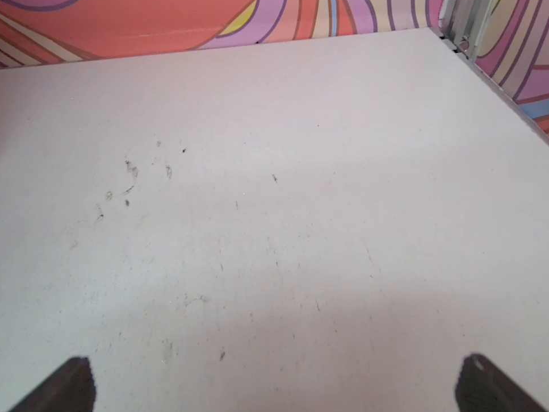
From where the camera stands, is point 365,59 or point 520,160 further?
point 365,59

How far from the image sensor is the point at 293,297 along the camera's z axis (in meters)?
0.207

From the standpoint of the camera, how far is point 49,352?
0.191m

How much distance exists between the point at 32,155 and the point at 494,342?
311mm

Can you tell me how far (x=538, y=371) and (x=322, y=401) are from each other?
10.1 cm

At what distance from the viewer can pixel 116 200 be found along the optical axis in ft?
0.819

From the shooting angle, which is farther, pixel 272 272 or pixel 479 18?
pixel 479 18

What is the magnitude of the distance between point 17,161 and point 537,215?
35.3 centimetres

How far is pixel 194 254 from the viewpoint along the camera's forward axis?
224 mm

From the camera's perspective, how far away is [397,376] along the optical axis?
0.183 metres

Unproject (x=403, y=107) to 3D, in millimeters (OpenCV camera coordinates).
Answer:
(108, -77, 312)

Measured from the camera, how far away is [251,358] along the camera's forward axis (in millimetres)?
188

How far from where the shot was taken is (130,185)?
258 mm

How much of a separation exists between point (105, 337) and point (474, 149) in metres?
0.262

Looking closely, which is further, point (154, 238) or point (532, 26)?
point (532, 26)

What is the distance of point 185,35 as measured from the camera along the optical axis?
0.399 meters

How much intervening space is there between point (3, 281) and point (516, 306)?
0.895 feet

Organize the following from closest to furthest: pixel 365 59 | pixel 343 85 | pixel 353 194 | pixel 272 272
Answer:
1. pixel 272 272
2. pixel 353 194
3. pixel 343 85
4. pixel 365 59

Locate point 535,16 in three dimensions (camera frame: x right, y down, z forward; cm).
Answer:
(24.8, -16.9, 34.5)

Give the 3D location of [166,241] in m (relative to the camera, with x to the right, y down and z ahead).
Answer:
(-0.064, 0.019, 0.229)

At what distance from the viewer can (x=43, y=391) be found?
84 millimetres

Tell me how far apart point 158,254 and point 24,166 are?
131 millimetres

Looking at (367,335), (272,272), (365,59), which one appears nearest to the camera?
(367,335)
